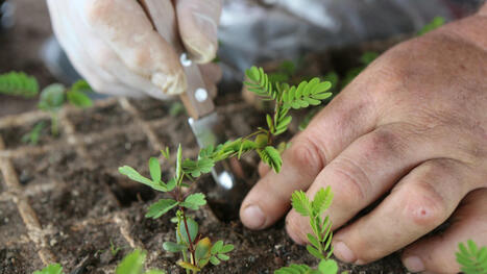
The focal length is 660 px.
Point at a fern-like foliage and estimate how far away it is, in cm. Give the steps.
Position in the image: (285, 96)
Opposite edges: (246, 88), (329, 97)
Apparent span = √((329 − 246)² + (97 − 88)²) = 83 px
Real span ≈ 4.9 cm
Distance = focal length × real span ÷ apparent span = 660 × 4.9 ÷ 83 = 39.0 cm
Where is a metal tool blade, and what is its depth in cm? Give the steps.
Position in the image: (221, 171)
Opposite edges: (205, 116), (233, 219)
Apparent span = √((233 − 205)² + (219 − 116)²) = 107 px
Real span ≈ 7.4 cm
Distance = focal length × real span ÷ apparent span = 660 × 7.4 ÷ 107 = 45.6 cm
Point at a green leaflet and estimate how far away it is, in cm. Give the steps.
Position in the image: (142, 178)
Opposite edges: (119, 168), (167, 190)
Apparent span = √((167 − 119)² + (190 − 168)²) = 53 px
Real span ≈ 2.8 cm
Distance = focal length × real span ÷ apparent span = 660 × 2.8 ÷ 53 = 34.9 cm
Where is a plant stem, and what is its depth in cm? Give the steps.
Position in the image: (189, 238)
Opposite edges: (181, 206), (195, 266)
Apparent span = √((195 − 181)² + (266 − 206)²) = 62 px
Real span ≈ 3.5 cm
Distance = focal length × real span ÷ apparent span = 660 × 3.5 ÷ 62 = 37.3 cm
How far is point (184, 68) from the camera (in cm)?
44.4
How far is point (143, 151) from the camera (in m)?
0.52
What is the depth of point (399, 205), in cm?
36.4
